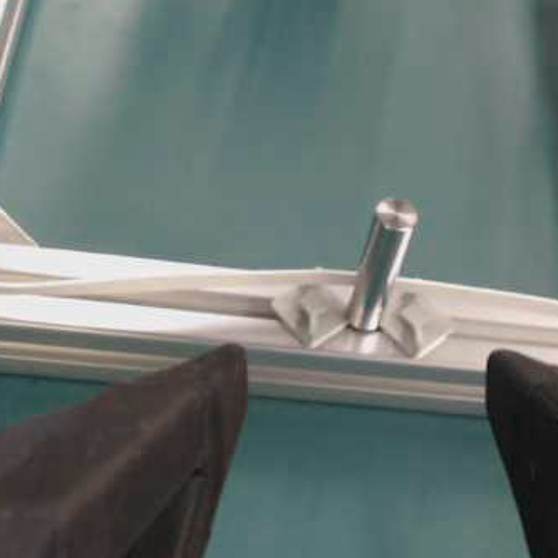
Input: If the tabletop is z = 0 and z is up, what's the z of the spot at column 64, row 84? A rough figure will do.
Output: 0 centimeters
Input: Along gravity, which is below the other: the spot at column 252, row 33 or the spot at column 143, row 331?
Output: The spot at column 252, row 33
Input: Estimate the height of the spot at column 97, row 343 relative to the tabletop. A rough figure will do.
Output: 2 centimeters
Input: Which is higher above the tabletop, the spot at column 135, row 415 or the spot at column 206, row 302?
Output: The spot at column 135, row 415
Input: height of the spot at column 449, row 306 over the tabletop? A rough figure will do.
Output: 3 centimeters
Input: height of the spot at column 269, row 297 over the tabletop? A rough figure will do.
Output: 3 centimeters
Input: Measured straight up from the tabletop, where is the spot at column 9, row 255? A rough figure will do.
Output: 3 centimeters
